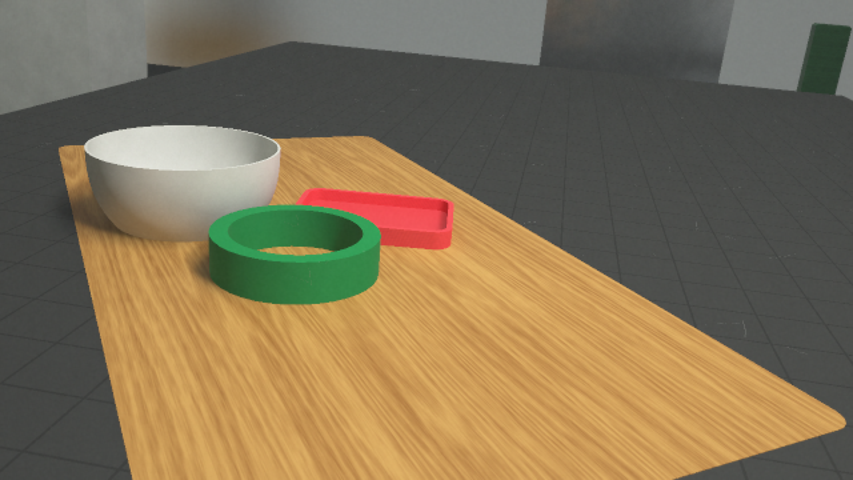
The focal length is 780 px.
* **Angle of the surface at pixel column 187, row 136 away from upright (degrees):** 2°
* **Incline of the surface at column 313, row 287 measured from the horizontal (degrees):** 90°
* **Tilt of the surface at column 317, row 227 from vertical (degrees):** 0°
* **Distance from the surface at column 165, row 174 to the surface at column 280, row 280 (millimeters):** 106 millimeters
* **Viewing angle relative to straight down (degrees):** 70°
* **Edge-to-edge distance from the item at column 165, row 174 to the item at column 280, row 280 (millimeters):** 7 millimeters
